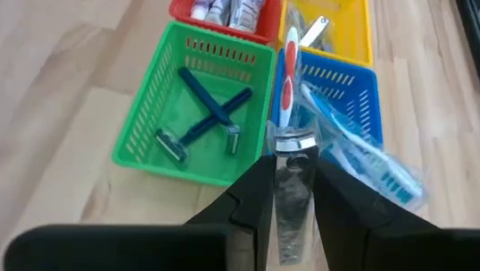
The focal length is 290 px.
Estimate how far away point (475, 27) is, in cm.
49.3
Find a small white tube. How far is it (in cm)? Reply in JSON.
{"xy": [218, 14], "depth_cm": 34.7}
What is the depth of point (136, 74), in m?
0.313
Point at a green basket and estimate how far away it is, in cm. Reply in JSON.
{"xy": [230, 63], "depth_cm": 31.8}
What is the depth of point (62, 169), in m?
0.253
